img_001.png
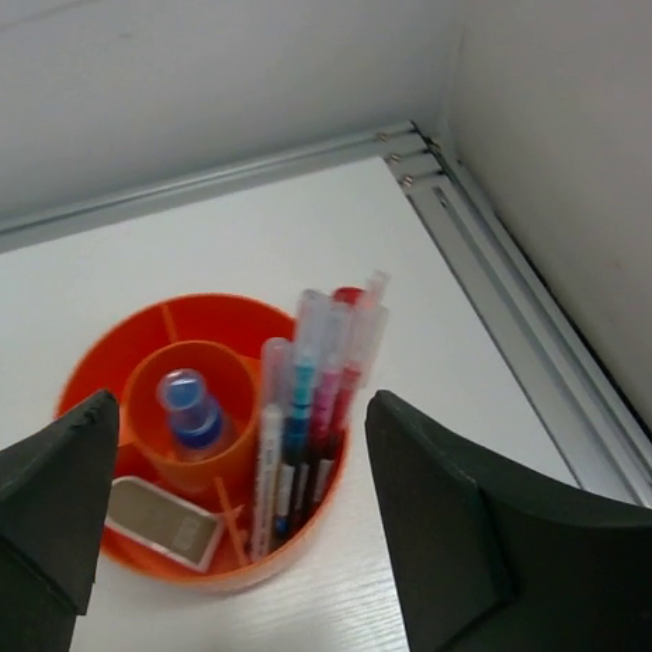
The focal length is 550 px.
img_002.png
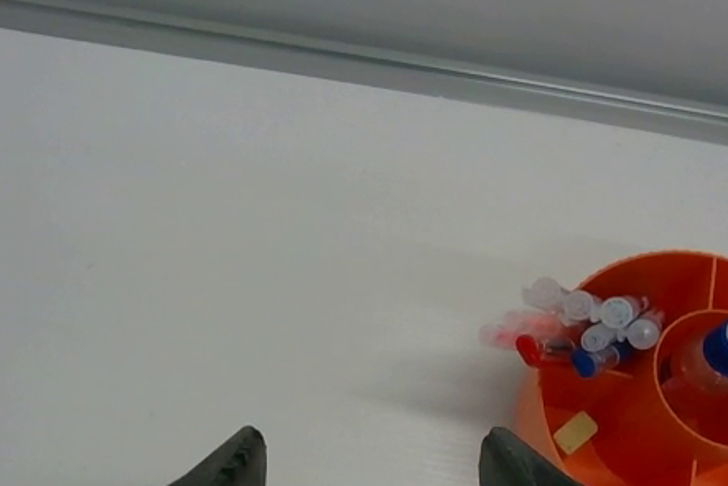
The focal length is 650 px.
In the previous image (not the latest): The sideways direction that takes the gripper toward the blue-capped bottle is left.
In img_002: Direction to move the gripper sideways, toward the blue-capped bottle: right.
